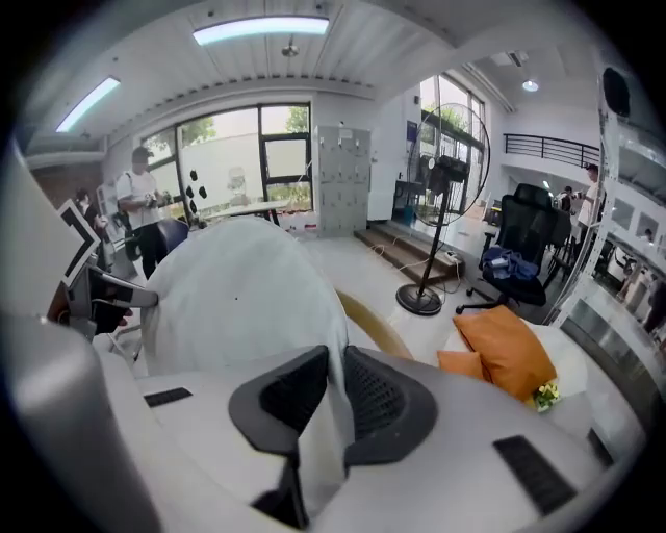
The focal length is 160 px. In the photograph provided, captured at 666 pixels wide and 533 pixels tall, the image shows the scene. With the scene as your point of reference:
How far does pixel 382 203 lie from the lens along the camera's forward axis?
300.9 cm

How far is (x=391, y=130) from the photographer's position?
2738mm

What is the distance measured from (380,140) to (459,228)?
8.325ft

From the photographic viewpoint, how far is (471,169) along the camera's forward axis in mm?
4171

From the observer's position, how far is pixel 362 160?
8.187 ft

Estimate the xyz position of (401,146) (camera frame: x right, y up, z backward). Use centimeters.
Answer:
(144.0, 280.8, -297.1)

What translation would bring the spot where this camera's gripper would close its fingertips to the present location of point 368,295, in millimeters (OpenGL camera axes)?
(296, -206, -1372)

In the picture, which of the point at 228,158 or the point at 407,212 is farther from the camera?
the point at 407,212

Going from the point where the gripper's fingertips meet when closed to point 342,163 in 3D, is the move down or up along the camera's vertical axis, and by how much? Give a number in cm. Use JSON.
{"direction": "up", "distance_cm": 184.5}

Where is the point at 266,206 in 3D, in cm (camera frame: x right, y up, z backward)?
(-62.7, 53.7, -126.4)

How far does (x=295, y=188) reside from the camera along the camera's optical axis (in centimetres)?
311.2

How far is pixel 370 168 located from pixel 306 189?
1431 millimetres

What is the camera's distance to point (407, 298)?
1372 millimetres

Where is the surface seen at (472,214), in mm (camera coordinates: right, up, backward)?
(4784, 1890, -4469)

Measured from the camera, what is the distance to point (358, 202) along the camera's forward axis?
9.395 feet

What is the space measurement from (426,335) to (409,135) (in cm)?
419.4

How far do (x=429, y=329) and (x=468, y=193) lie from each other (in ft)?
21.071

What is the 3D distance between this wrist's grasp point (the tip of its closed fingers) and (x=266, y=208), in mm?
1322

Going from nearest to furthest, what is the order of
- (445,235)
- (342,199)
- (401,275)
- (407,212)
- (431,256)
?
1. (431,256)
2. (401,275)
3. (445,235)
4. (342,199)
5. (407,212)

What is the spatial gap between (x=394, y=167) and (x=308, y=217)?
79.53 inches

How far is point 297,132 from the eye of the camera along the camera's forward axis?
8.324ft

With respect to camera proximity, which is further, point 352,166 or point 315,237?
point 315,237

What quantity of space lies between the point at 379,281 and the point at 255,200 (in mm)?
2937

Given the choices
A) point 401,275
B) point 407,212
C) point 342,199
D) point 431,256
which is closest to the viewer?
point 431,256

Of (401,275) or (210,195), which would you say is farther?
(210,195)

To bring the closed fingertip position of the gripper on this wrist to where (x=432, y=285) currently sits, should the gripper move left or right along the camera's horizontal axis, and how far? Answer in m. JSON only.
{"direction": "right", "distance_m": 1.042}

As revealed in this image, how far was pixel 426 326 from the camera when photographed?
111.6cm
